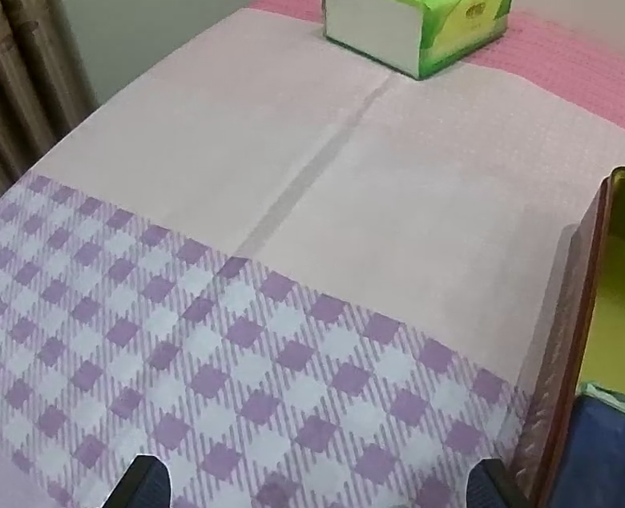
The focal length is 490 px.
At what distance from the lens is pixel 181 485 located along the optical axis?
0.543 feet

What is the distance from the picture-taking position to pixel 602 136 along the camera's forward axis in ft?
0.990

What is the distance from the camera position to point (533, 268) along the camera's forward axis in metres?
0.227

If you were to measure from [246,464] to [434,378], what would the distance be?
82mm

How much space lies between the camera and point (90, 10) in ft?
2.386

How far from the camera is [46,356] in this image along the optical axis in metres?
0.202

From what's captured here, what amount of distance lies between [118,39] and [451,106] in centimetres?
67.4

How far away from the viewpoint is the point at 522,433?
0.174 meters

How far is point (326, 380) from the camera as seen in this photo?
0.627 ft

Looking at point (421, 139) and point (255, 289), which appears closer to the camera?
point (255, 289)

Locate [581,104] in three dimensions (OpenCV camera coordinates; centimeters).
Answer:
(20.2, -12.2, 32.6)

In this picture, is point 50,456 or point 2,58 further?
point 2,58

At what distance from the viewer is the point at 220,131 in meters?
0.296

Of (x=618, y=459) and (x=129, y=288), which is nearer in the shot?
(x=618, y=459)

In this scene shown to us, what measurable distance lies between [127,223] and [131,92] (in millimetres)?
139

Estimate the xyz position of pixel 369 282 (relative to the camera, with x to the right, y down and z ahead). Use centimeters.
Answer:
(2.6, 1.3, 22.1)
